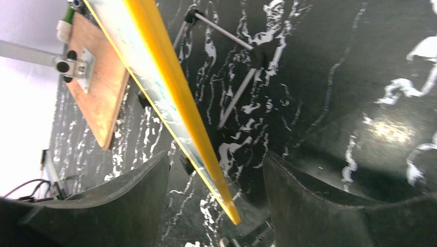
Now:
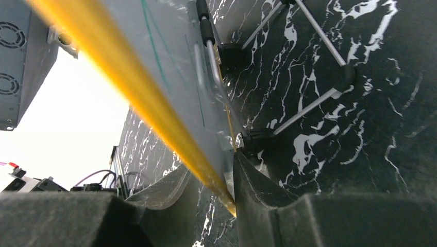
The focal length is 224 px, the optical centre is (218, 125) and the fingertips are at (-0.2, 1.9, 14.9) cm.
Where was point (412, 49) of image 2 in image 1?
[294, 78]
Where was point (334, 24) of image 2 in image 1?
[243, 47]
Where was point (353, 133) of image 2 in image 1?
[261, 143]
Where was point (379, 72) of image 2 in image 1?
[275, 94]
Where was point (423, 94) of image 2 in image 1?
[303, 115]
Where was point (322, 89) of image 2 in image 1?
[237, 104]
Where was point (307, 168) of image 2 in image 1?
[231, 171]
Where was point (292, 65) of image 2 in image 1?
[214, 80]
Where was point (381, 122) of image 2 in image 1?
[278, 135]
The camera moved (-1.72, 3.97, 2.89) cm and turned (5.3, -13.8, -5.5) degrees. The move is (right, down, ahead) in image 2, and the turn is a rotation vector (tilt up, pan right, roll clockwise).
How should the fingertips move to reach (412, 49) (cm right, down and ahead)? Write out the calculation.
In image 1: (294, 78)
Lens distortion: small
With the camera's turn undone = (294, 78) rotated by (-5.3, 13.8, 5.5) degrees = (363, 106)
Parallax in y = 106 - 49 = 57 px
Pixels from centre = 106 - 125 = -19 px
Depth = (focal length × move down - pixels from centre × move ahead) / parallax = (224 × 3.97 - (-19) × 2.89) / 57 = (889.28 - (-54.91)) / 57 = 944.19 / 57 = 16.6 cm
Right of the camera = (x - centre x) × depth / focal length = (412 - 218) × 16.6 / 224 = 14.4 cm
Down from the camera = (y - centre y) × depth / focal length = (49 - 125) × 16.6 / 224 = -5.6 cm
From the fingertips = (right, down, depth) - fingertips = (14.4, -5.6, 16.6) - (-0.2, 1.9, 14.9) = (14.6, -7.5, 1.7) cm
Between the fingers? no
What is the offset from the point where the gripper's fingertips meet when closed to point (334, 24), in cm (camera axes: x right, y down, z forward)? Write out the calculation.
In image 1: (243, 47)
Lens distortion: small
With the camera's turn undone = (243, 47) rotated by (-5.3, 13.8, 5.5) degrees = (306, 71)
Parallax in y = 71 - 24 = 47 px
Pixels from centre = 71 - 125 = -54 px
Depth = (focal length × move down - pixels from centre × move ahead) / parallax = (224 × 3.97 - (-54) × 2.89) / 47 = (889.28 - (-156.06)) / 47 = 1045.34 / 47 = 22.2 cm
Right of the camera ≈ 11.7 cm
Down from the camera ≈ -10.1 cm
From the fingertips = (right, down, depth) - fingertips = (11.7, -10.1, 22.2) - (-0.2, 1.9, 14.9) = (11.9, -12.0, 7.3) cm
Between the fingers? no
